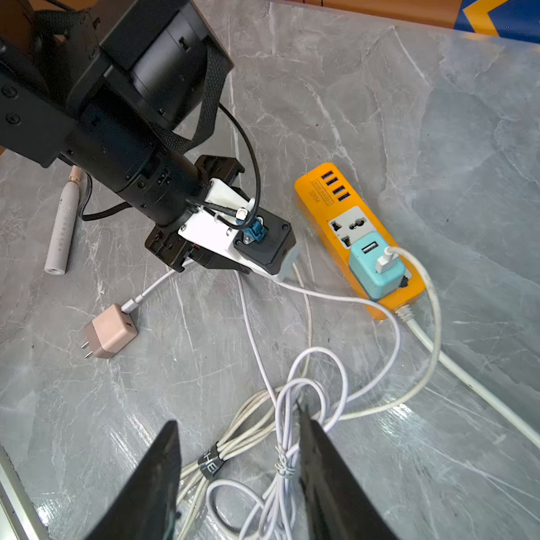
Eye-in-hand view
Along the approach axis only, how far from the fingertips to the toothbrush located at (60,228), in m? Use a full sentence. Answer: In the gripper's forward direction, the gap from the tips to the toothbrush located at (60,228) measures 0.335 m.
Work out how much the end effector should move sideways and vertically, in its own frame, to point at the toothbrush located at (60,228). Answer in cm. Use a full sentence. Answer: To line the gripper up with the toothbrush located at (60,228) in its own frame, it should move 25.8 cm to the left and 6.1 cm down.
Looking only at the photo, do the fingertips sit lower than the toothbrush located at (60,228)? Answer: Yes.
